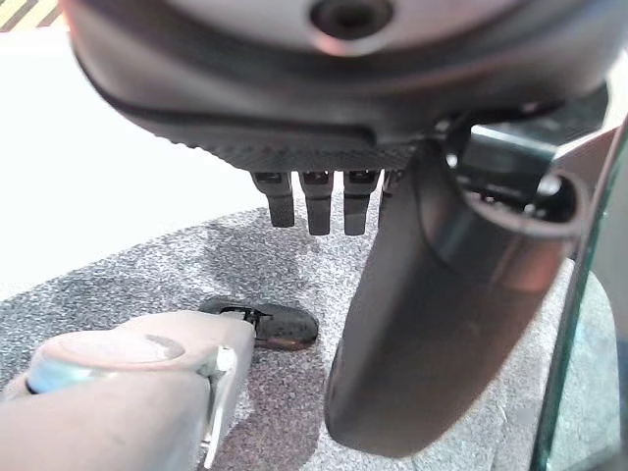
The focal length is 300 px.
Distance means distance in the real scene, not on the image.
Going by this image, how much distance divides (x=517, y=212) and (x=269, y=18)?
6.8 cm

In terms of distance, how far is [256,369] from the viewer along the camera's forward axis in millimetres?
476

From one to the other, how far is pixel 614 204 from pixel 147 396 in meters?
0.350

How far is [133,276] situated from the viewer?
1.512ft

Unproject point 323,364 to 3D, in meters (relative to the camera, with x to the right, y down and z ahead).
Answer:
(-0.009, 0.197, 0.498)

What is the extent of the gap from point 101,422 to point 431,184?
6.16 inches

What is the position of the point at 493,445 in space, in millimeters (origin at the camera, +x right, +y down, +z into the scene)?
(300, 363, 544)

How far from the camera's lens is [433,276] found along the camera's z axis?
73 mm

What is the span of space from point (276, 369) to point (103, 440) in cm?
38.6

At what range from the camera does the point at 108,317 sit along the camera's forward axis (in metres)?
0.446

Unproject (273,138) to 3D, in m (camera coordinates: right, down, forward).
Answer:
(-0.015, -0.030, 0.082)

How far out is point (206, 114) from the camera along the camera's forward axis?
7.6 centimetres

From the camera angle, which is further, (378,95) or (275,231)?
(275,231)

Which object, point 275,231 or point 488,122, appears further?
point 275,231

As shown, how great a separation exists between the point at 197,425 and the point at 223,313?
0.887 feet

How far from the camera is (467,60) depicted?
0.207ft

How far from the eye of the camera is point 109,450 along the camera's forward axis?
113mm

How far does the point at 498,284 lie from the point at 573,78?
4.8cm

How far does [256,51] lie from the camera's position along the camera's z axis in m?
0.065

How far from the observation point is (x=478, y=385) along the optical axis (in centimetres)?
8.6

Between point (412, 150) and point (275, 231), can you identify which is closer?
point (412, 150)
